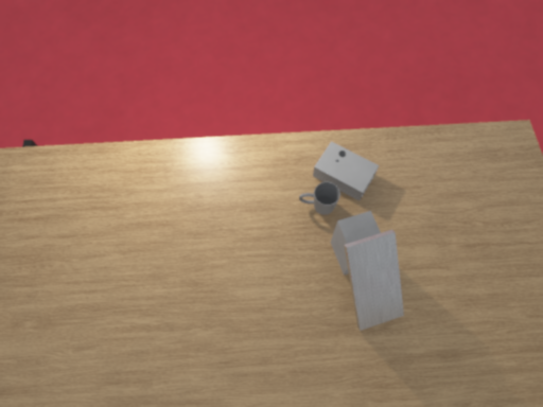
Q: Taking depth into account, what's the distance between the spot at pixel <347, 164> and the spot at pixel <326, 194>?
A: 0.104 metres
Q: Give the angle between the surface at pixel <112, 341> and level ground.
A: 0 deg
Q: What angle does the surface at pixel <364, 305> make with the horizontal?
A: 49 deg
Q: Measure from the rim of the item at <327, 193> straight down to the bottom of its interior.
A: 0.077 metres
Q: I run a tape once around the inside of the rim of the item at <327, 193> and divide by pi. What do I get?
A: 0.068 metres
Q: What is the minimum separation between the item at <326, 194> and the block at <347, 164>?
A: 0.032 metres
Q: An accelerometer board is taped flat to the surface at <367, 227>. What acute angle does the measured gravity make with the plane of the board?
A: 90 deg
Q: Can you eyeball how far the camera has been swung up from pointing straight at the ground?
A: 25 deg
